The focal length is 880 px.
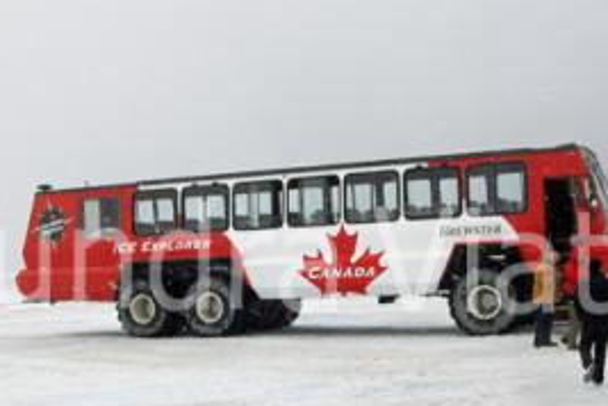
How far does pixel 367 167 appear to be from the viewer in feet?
59.2

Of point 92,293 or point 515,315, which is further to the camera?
point 92,293

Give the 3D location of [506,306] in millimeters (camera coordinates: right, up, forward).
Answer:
(3859, -1980, 16719)

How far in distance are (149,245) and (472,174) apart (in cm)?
729

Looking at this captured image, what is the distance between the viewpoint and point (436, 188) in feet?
57.4

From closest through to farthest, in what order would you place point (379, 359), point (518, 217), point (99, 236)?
point (379, 359) → point (518, 217) → point (99, 236)

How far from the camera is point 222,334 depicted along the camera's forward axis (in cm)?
1926

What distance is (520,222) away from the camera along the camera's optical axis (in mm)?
16662

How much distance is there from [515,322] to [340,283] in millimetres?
3736

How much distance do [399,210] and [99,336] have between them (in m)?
7.79

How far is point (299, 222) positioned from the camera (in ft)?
60.7

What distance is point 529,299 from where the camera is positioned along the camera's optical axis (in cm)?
1708

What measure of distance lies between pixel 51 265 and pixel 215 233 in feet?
14.1

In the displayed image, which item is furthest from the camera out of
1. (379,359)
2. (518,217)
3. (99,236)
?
(99,236)

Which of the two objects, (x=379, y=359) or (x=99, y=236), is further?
(x=99, y=236)

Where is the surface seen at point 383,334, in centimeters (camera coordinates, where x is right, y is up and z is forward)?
(170, -279, 1866)

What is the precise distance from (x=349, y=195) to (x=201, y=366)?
5553 millimetres

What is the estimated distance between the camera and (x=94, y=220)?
20290 millimetres

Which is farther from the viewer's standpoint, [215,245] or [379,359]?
[215,245]

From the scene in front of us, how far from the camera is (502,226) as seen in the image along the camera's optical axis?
55.1 feet

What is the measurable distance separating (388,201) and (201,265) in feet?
14.4

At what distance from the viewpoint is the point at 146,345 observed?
703 inches

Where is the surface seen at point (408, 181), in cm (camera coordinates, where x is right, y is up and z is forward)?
(210, 42, 1777)
